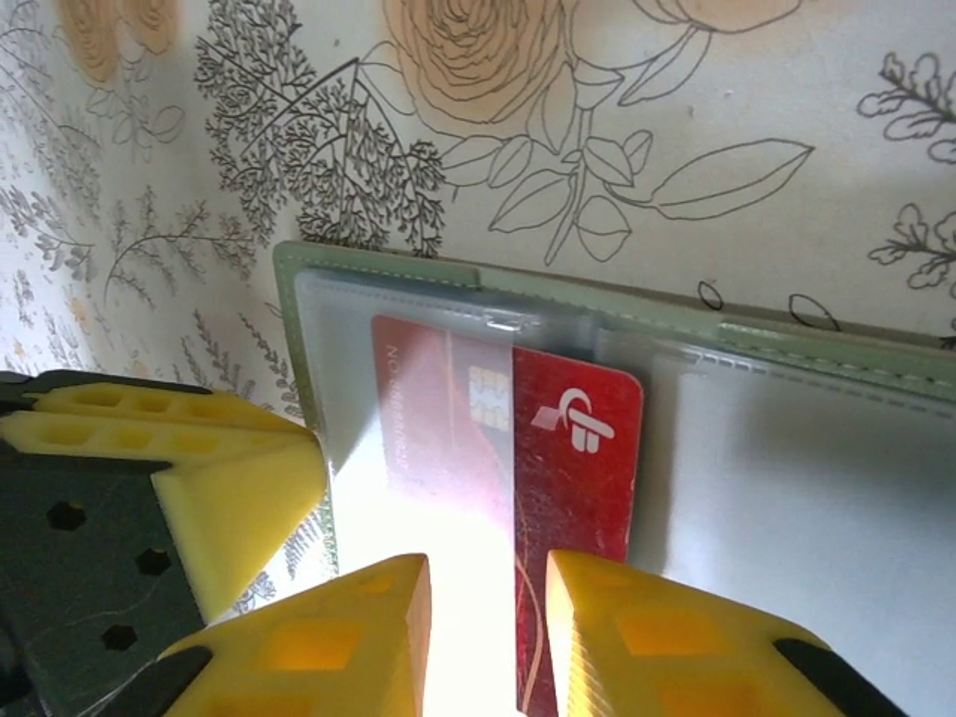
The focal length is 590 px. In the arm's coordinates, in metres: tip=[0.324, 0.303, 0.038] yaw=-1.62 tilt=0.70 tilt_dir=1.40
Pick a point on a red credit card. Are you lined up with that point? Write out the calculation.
Red credit card: at (578, 410)
Where the gripper would land if lowered vertically: (550, 526)
Error right in the image: about 0.005 m
Error up in the image: about 0.025 m
Image right, in the arm's axes = (cos(yaw), sin(yaw)) = (cos(-1.62), sin(-1.62)) = (-0.049, -0.999)
Image up, in the arm's axes = (-sin(yaw), cos(yaw)) = (0.999, -0.049)
Move = error right * image right + error up * image up = 0.005 * (-0.049, -0.999) + 0.025 * (0.999, -0.049) = (0.025, -0.006) m
New position = tip + move = (0.324, 0.303) + (0.025, -0.006) = (0.349, 0.297) m
Length of the move = sqrt(0.025^2 + (-0.006)^2) = 0.026 m
Lined up (within 0.02 m)? 0.026 >= 0.02, so no
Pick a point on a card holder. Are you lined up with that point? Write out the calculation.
Card holder: at (798, 484)
Where the gripper would land if lowered vertically: (550, 526)
Error right in the image: about 0.036 m
Error up in the image: about 0.020 m
Image right, in the arm's axes = (cos(yaw), sin(yaw)) = (cos(-1.62), sin(-1.62)) = (-0.049, -0.999)
Image up, in the arm's axes = (-sin(yaw), cos(yaw)) = (0.999, -0.049)
Move = error right * image right + error up * image up = 0.036 * (-0.049, -0.999) + 0.020 * (0.999, -0.049) = (0.018, -0.037) m
New position = tip + move = (0.324, 0.303) + (0.018, -0.037) = (0.342, 0.266) m
Length of the move = sqrt(0.018^2 + (-0.037)^2) = 0.041 m
Lined up (within 0.02 m)? 0.041 >= 0.02, so no
